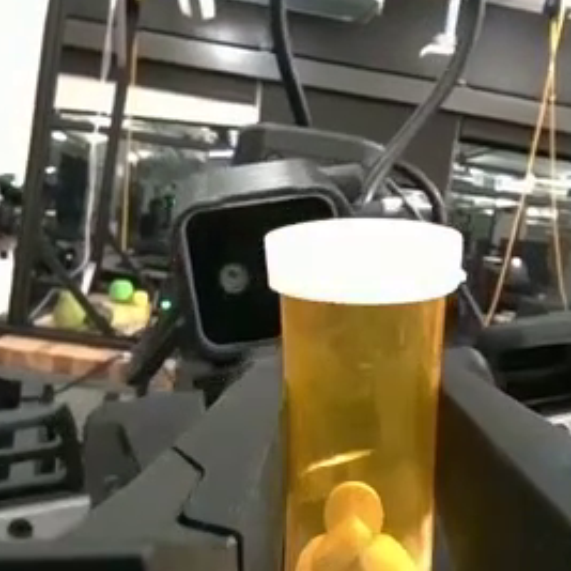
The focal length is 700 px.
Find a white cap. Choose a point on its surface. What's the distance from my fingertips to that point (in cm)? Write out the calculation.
Where the fingertips would meet: at (375, 398), depth ≈ 10.9 cm
White cap: at (358, 261), depth ≈ 8.7 cm
Forward = object depth - fingertip depth = 8.7 - 10.9 = -2.2 cm
Right of the fingertips ≈ -0.4 cm
Down from the fingertips ≈ -2.1 cm
Distance = sqrt(forward^2 + right^2 + down^2) = sqrt((-2.2)^2 + (-0.4)^2 + (-2.1)^2) = 3.1 cm
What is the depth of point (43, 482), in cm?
18.6
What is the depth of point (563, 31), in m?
4.262
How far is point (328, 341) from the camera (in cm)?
8.6
